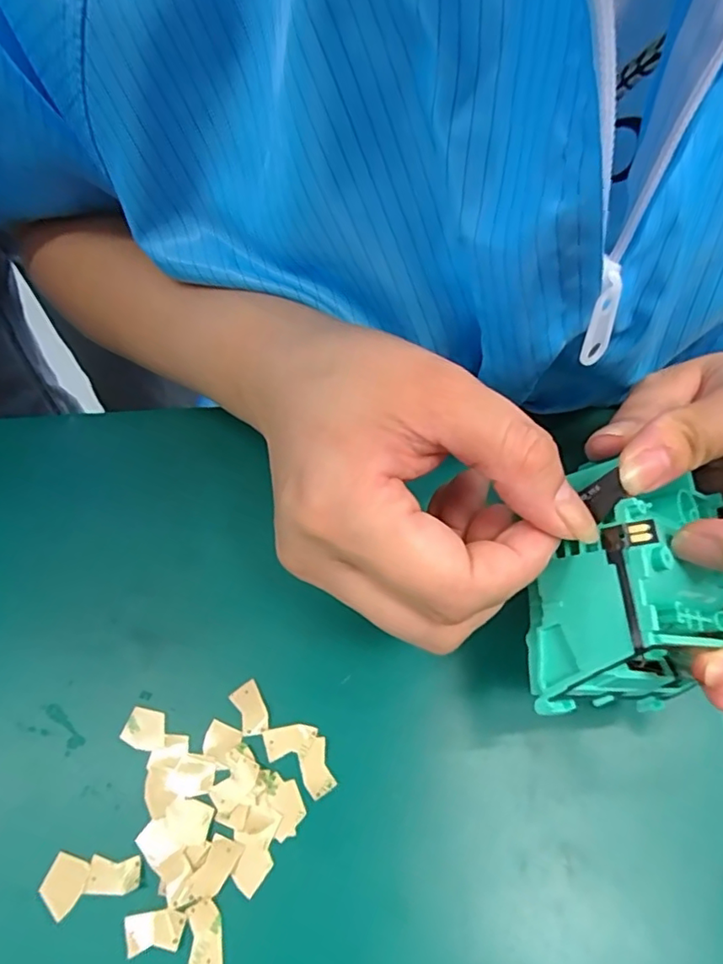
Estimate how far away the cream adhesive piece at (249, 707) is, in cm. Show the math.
Edges: (240, 685), (260, 734)
Actual span ≈ 2.1 cm
Span in the image = sqrt((260 - 240)^2 + (734 - 685)^2) = 53 px
Focal length ≈ 560 px
Depth = focal length * actual span / span in the image = 560 * 2.1 / 53 = 22.2 cm
